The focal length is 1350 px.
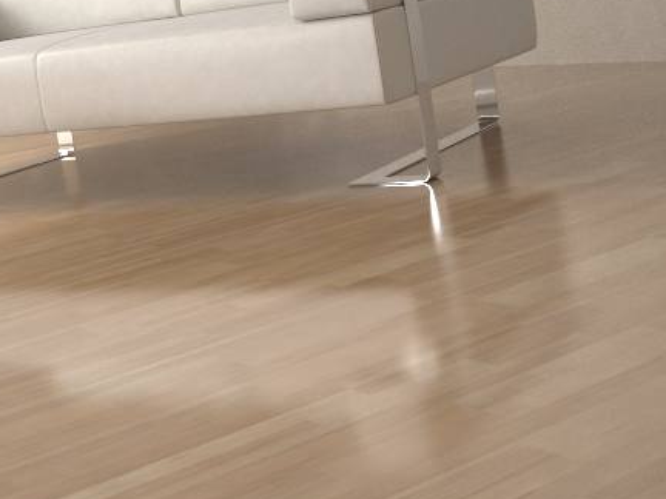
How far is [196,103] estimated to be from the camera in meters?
2.88

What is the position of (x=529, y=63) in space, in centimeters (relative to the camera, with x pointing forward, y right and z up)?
(481, 70, 66)

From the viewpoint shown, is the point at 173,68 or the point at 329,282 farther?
the point at 173,68

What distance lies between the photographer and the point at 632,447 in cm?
132

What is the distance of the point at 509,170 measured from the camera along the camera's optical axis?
2832 mm

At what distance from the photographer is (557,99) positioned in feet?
12.5

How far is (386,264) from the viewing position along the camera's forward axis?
2178 millimetres

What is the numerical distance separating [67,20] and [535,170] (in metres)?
1.59

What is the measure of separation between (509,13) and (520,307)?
1568mm

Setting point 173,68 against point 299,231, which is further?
point 173,68

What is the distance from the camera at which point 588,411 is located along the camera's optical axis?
4.67ft

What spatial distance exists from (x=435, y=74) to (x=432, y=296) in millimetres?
1022

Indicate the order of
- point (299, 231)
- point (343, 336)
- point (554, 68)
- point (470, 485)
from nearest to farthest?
point (470, 485) < point (343, 336) < point (299, 231) < point (554, 68)

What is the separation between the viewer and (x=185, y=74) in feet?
9.42

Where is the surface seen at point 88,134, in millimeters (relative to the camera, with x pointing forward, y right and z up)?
(4717, -861, 404)

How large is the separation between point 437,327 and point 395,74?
101cm

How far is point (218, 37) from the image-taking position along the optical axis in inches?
111

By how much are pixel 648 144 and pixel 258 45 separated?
86 cm

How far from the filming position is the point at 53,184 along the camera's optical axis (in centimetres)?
363

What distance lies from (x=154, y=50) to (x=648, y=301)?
1460 millimetres

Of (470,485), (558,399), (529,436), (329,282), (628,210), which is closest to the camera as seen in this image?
(470,485)

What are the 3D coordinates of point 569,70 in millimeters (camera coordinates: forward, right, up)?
(4475, 784, 597)

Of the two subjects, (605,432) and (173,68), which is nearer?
(605,432)
